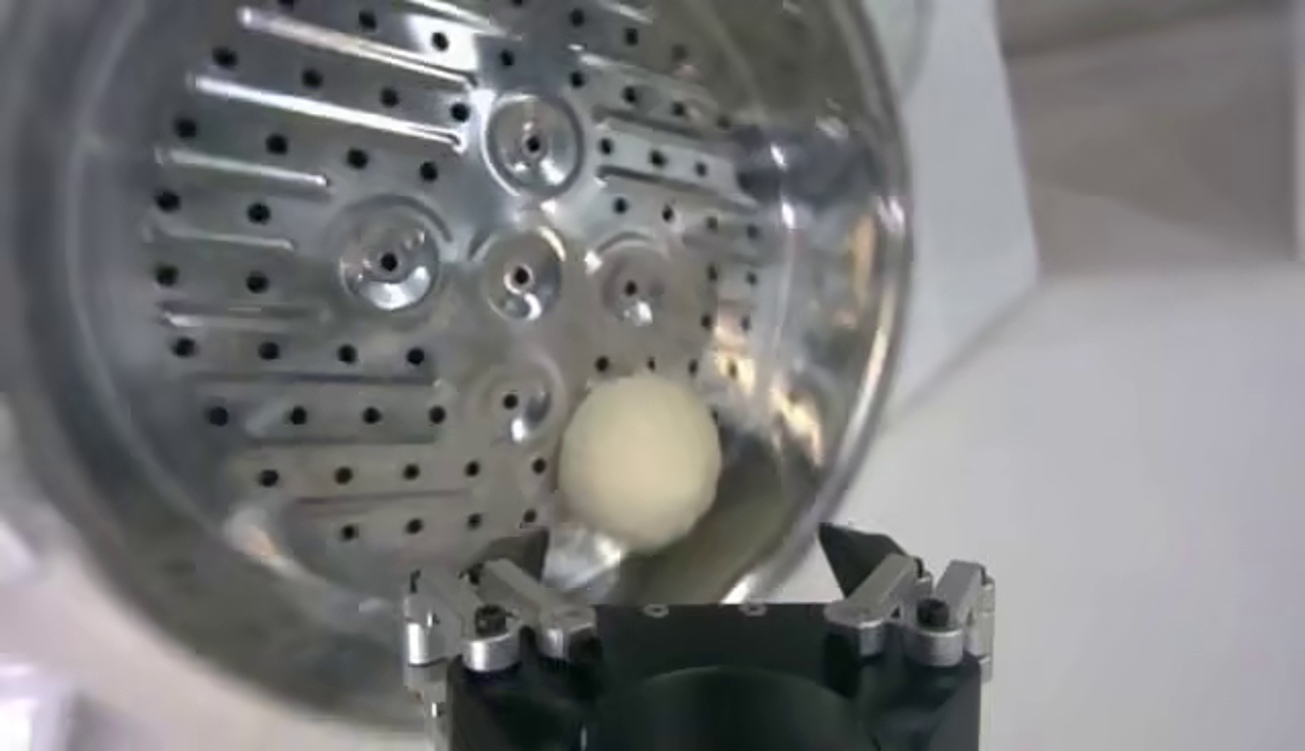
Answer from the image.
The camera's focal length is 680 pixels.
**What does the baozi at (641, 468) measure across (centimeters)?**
7.2 cm.

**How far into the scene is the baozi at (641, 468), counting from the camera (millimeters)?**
284 mm.

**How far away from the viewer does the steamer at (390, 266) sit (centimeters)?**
24.7 cm.

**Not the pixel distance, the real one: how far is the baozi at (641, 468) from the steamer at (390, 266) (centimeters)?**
12.6 cm.

